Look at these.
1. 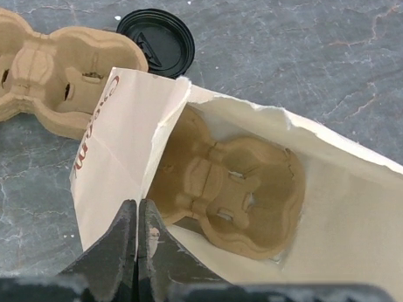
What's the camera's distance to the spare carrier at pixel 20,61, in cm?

I'd say 32.5 centimetres.

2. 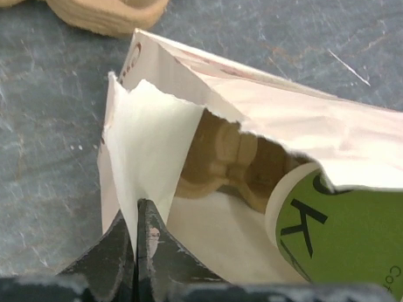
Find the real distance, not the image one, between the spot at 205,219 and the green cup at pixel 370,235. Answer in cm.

About 16.1 centimetres, straight-line.

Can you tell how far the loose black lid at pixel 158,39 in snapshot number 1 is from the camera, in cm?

Roughly 44.7 centimetres from the viewpoint.

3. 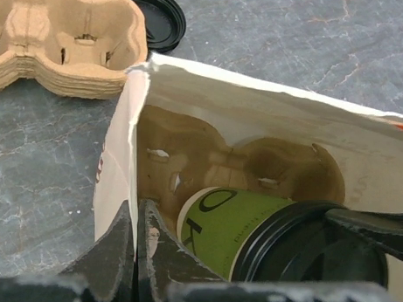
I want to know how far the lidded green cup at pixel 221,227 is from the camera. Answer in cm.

That's 22.2 centimetres.

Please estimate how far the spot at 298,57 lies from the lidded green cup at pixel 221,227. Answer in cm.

It comes to 36.3 centimetres.

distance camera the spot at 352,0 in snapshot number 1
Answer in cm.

58.3 centimetres or so.

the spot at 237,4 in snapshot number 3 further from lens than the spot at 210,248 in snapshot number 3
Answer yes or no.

Yes

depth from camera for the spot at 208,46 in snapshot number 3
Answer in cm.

Somewhere near 47.6 centimetres.

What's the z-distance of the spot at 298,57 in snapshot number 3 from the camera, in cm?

52.3 centimetres, roughly.

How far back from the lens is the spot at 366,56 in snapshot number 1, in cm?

55.9 centimetres or so.

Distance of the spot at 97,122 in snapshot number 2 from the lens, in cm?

Estimated at 34.2 centimetres.

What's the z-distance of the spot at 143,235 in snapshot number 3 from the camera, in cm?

The camera is 10.3 centimetres from the spot at 143,235 in snapshot number 3.

